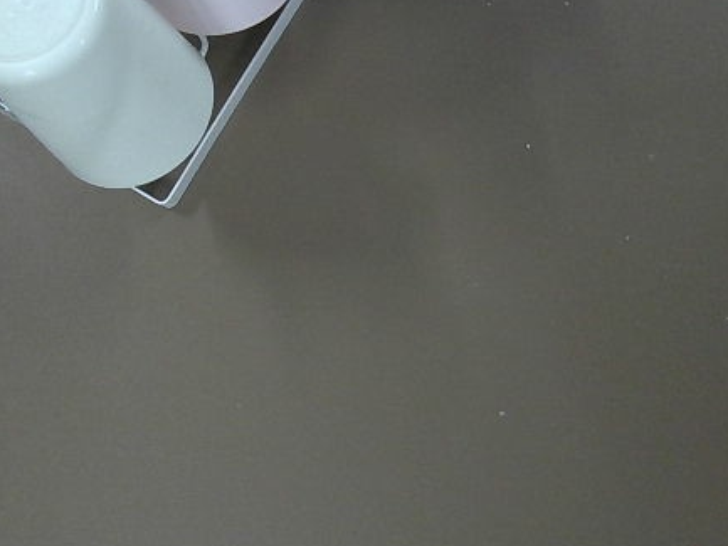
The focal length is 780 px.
Q: Does the camera see the spot at x=424, y=323 at a greater distance than the spot at x=174, y=118?
A: yes
Q: Give the 3D distance separating the spot at x=86, y=157 and the spot at x=424, y=323. Give it in cm. A rough figure will do.
A: 19 centimeters
Q: depth of the spot at x=189, y=27
Give it in cm. A rough figure will do.
A: 32 centimeters
Q: Any idea how far the spot at x=189, y=27 is from the spot at x=402, y=98 (cm)? A rough figure will do.
A: 13 centimeters
Q: What's the camera depth reading for the spot at x=227, y=26 (cm)? A rough figure will do.
A: 32 centimeters
Q: How far away from the viewer does the spot at x=31, y=499 sit (cm)? A rough figure will do.
A: 40 centimeters
Q: Is the spot at x=402, y=98 located more distant from the camera compared to the spot at x=86, y=157?
A: yes
